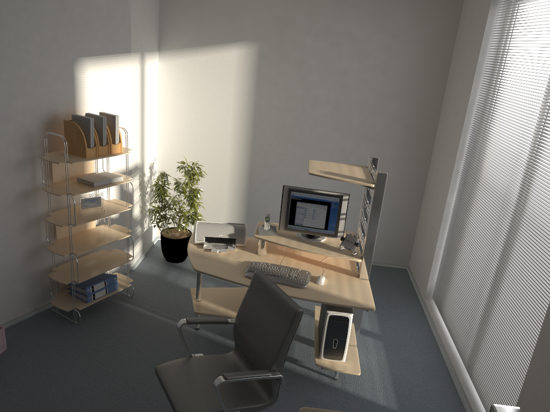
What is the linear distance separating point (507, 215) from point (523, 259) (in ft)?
1.33

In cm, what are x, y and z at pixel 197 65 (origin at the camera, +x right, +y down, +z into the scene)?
(-81, -147, 500)

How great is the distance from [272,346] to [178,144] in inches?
128

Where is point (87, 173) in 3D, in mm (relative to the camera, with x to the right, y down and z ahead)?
(-1602, -277, 4066)

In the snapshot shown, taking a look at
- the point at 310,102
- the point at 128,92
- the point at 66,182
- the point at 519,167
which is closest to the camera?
the point at 519,167

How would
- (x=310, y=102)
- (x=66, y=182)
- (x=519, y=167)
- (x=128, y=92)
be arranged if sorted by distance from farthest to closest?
(x=310, y=102)
(x=128, y=92)
(x=66, y=182)
(x=519, y=167)

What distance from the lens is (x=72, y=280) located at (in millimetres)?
3828

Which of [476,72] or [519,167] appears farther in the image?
[476,72]

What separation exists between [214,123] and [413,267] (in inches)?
108

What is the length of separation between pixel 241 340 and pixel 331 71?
3124mm

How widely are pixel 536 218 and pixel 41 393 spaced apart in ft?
11.1

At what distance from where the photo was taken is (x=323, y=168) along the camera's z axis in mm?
3659

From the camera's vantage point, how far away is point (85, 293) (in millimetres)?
4015

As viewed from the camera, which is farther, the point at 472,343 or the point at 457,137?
the point at 457,137

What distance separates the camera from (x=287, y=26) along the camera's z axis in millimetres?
4811

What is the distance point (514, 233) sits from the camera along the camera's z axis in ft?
10.4

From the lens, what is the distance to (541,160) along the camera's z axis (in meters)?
2.92

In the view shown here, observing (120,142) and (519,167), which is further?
(120,142)

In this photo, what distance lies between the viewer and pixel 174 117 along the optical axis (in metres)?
5.20

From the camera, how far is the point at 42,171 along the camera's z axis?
3704 millimetres

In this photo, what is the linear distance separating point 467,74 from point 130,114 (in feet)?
10.1

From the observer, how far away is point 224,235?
12.8ft

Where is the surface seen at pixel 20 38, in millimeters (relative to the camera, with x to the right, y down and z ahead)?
(-1801, -1182, 3366)
